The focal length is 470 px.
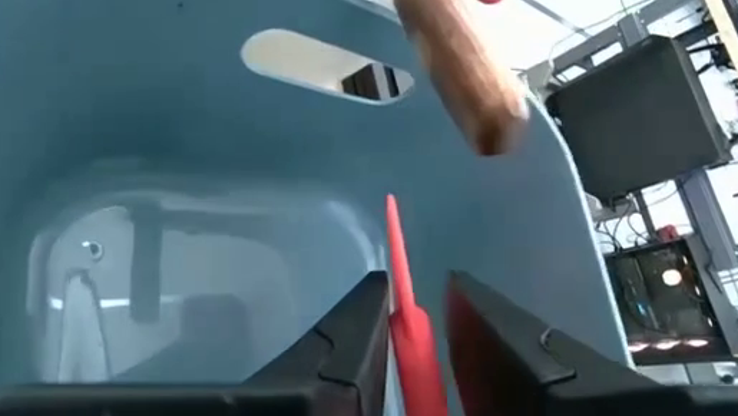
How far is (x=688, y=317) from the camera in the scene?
179.8 centimetres

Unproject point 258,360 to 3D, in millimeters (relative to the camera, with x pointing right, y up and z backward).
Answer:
(-33, -45, -137)

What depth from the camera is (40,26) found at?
70 millimetres

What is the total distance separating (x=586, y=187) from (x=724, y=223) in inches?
20.44

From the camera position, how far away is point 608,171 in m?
1.935

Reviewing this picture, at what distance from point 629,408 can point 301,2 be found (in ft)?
0.274

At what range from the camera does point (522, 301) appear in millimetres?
136

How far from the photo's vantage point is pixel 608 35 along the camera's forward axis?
2.191 metres

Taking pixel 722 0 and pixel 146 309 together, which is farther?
pixel 722 0

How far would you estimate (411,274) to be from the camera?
0.164 metres

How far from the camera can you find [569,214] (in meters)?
0.128

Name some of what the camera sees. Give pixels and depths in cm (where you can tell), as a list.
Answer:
- teal plastic tub [195,164]: 13.3 cm
- slim red utensil [413,357]

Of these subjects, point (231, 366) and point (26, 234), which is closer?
point (26, 234)

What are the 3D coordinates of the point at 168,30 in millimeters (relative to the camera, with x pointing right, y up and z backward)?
(-38, 33, -88)

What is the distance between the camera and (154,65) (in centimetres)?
9.5

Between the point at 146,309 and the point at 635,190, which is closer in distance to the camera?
the point at 146,309

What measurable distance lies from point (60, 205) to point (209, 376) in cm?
5.9

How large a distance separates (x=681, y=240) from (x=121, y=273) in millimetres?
2117
